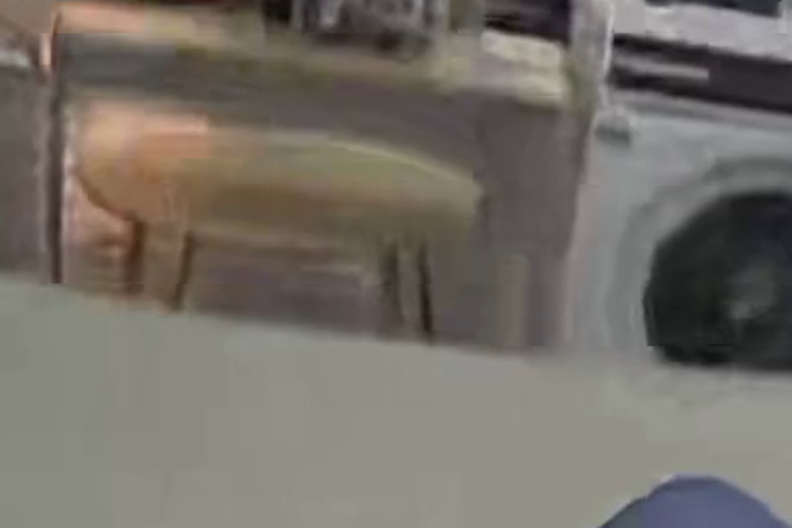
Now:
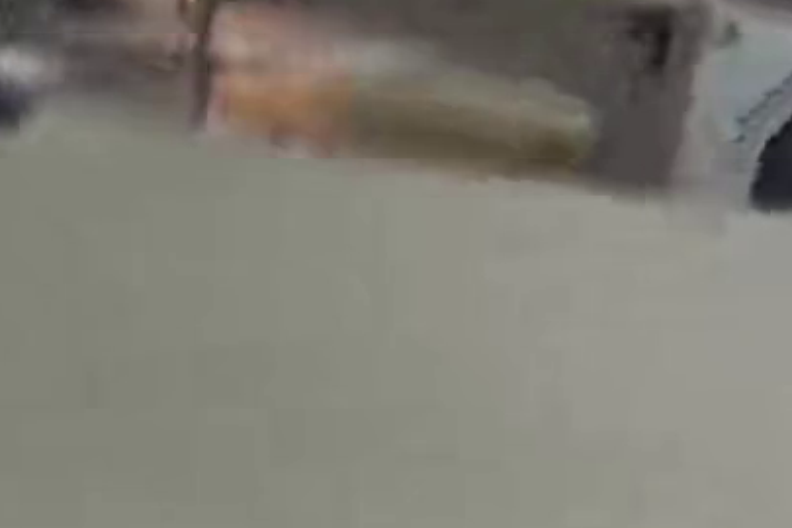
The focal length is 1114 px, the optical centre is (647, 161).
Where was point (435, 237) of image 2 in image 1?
[305, 458]
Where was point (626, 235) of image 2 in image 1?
[516, 429]
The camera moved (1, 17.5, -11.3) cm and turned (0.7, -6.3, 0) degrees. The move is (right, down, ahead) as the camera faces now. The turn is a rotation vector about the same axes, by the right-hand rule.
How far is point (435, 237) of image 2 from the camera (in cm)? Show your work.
In image 1: (305, 458)
Lens distortion: too large to triangulate
Depth ≈ 95.2 cm
